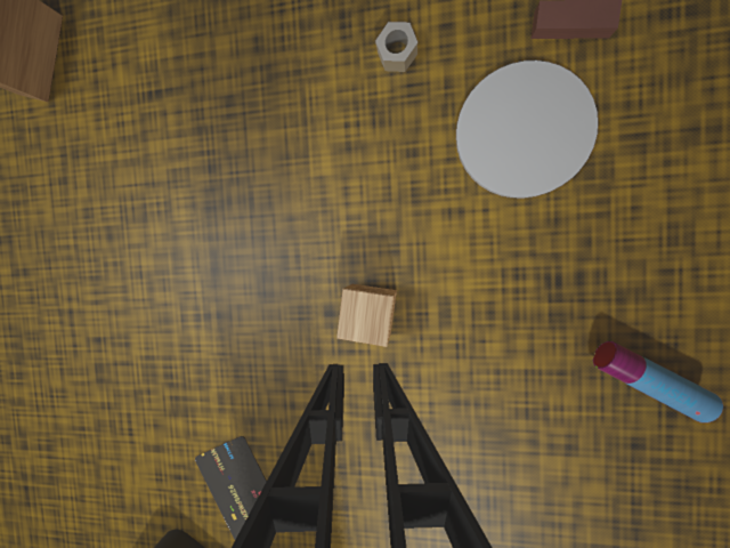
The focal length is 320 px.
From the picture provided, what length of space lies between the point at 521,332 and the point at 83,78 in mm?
420

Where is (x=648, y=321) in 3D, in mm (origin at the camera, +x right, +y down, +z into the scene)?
(197, 33, 224)

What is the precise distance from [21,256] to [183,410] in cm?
21.3

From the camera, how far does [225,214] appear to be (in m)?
0.267

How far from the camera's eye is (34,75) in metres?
0.272

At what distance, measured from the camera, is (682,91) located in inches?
8.34

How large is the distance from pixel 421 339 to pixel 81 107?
0.353 metres

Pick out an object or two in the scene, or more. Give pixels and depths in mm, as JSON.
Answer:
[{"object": "block", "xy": [576, 18], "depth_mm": 210}, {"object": "coaster", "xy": [526, 129], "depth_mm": 224}, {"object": "cube", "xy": [366, 314], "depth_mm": 218}, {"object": "battery", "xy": [657, 381], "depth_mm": 206}, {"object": "nut", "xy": [391, 38], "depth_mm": 232}, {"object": "card", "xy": [232, 480], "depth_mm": 281}]

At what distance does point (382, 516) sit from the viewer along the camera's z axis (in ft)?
0.862

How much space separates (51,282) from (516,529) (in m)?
0.450

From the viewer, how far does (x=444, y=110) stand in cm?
23.6

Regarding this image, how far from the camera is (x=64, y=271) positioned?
29.6cm

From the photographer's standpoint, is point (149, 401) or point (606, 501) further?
point (149, 401)

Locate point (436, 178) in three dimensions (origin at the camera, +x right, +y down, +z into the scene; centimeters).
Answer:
(5.3, -7.1, 24.0)

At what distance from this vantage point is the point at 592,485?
0.775 feet

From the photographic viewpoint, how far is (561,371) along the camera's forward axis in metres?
0.234

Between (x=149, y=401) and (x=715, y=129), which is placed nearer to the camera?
(x=715, y=129)

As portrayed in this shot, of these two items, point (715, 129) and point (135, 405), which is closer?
point (715, 129)
